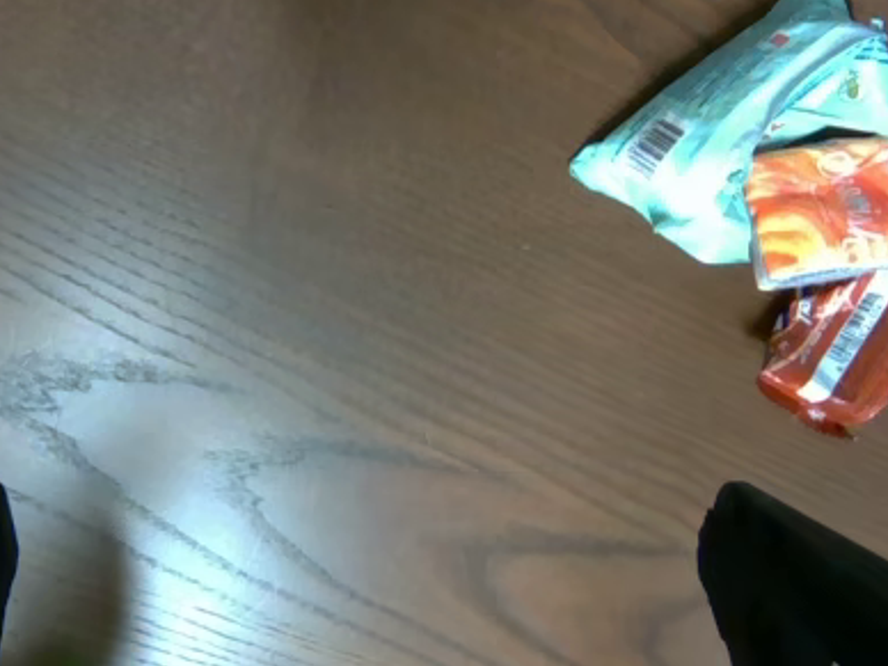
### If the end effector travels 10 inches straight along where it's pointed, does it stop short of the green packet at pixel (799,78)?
no

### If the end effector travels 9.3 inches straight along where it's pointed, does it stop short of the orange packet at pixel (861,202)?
no

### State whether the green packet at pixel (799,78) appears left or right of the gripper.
right

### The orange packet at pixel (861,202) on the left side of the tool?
no

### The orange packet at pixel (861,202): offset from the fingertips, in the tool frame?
7.3 inches right / 1.1 inches down / 7.2 inches forward

